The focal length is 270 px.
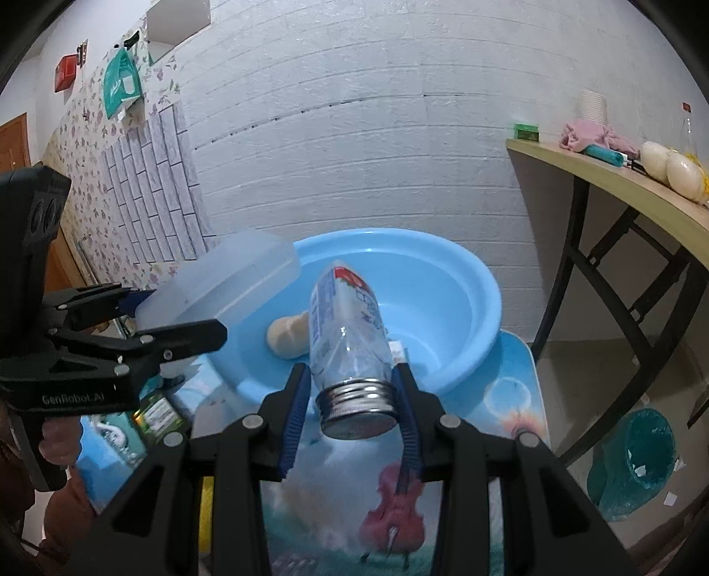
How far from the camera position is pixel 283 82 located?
51.1cm

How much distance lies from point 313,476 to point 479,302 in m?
0.19

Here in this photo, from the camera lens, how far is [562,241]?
0.59 meters

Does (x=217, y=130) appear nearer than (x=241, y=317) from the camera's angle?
No

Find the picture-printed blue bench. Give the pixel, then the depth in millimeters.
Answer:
[510, 399], 209 millimeters

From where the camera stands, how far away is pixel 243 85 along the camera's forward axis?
0.52 meters

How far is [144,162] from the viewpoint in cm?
69.7

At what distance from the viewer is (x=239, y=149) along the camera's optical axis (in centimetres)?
64.3

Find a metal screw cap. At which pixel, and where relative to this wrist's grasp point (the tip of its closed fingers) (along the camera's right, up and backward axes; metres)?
(357, 410), offset (0.001, -0.005, 0.035)

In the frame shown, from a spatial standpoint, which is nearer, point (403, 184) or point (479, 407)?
point (479, 407)

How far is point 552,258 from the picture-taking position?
0.63 m

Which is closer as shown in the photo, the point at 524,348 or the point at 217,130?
the point at 524,348

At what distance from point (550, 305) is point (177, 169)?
123.0 centimetres

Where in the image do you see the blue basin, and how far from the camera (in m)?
(470, 283), 0.231 m

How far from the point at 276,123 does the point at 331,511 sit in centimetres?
77.0

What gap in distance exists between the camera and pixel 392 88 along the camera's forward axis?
0.49m

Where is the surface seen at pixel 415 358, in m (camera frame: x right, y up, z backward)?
(0.065, -0.061, -0.269)

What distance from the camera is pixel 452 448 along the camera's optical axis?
0.07 m

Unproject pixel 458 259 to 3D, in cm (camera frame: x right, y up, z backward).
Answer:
(10.5, 3.9, -25.2)

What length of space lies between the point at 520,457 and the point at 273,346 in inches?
9.82
